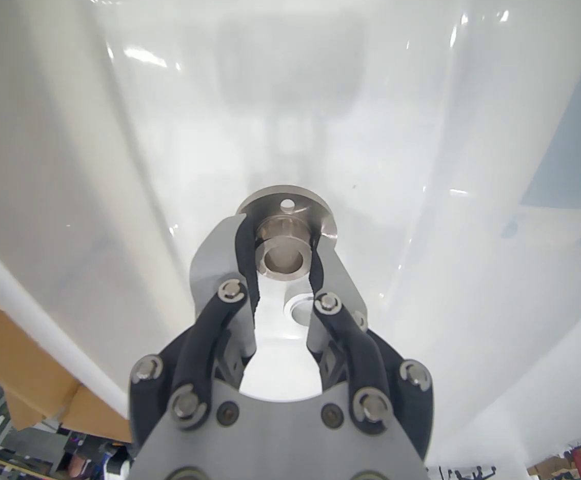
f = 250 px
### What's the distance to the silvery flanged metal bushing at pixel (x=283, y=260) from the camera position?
12.6 centimetres.

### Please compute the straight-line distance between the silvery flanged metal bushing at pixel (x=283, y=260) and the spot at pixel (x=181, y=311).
16.5 centimetres.

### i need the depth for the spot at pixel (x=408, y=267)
18.5 centimetres.

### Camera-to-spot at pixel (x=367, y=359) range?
7.1 centimetres.

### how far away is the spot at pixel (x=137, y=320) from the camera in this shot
20.7 centimetres.

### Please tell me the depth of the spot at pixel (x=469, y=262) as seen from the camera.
18.0 centimetres.

